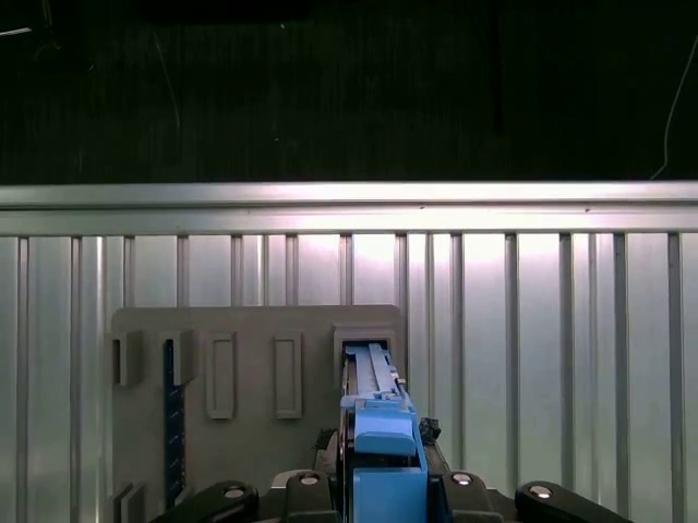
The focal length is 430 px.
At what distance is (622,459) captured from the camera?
1.008 feet

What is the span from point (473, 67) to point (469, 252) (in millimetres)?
949

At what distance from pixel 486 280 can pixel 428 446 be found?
193 millimetres

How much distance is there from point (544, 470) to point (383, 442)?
243 millimetres

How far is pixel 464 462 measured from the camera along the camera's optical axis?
30.7 centimetres

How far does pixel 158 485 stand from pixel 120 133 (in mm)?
1034

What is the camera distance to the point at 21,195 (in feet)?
1.017

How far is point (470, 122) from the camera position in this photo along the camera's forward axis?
3.543ft

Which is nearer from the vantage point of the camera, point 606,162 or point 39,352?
point 39,352

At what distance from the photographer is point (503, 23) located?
109.3 cm

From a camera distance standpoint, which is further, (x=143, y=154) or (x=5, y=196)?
(x=143, y=154)

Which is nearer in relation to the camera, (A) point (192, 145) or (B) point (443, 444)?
(B) point (443, 444)

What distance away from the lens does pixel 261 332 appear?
30.1 cm

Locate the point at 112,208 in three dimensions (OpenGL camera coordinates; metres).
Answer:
(-0.172, 0.042, -0.312)

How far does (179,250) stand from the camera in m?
0.312

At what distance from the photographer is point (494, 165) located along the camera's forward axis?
3.524ft

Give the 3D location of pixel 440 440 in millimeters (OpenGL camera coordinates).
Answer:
(65, -125, -308)
